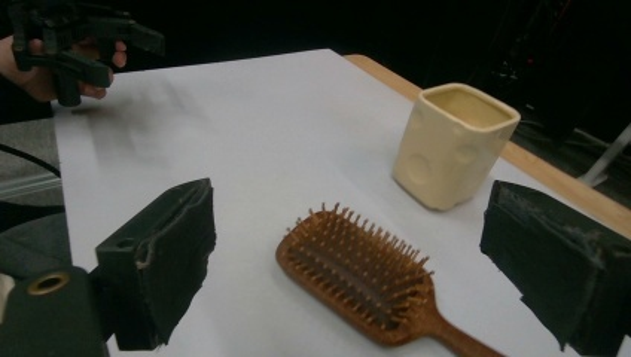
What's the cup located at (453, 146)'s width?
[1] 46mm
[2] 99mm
2
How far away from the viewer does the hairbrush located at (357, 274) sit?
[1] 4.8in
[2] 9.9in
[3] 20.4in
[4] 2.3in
2
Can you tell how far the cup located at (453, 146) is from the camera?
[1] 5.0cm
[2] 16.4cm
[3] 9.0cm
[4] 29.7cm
4
